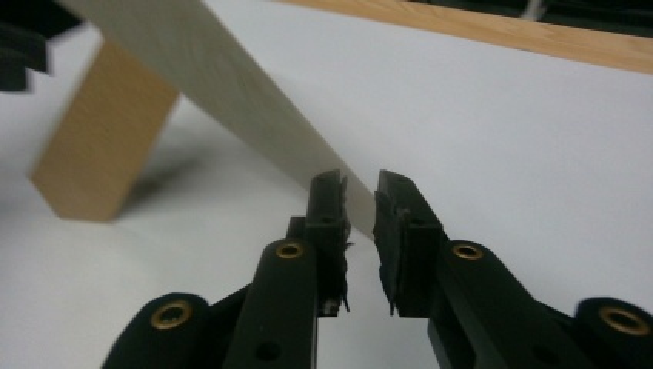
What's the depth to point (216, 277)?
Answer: 211 mm
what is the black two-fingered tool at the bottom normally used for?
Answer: it's used for gripping and picking up objects.
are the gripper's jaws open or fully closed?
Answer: slightly open
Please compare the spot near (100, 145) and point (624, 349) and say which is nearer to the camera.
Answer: Point (624, 349)
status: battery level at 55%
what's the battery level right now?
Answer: the battery level is 55%.
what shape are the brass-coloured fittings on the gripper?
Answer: round
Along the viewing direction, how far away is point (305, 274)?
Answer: 66 mm
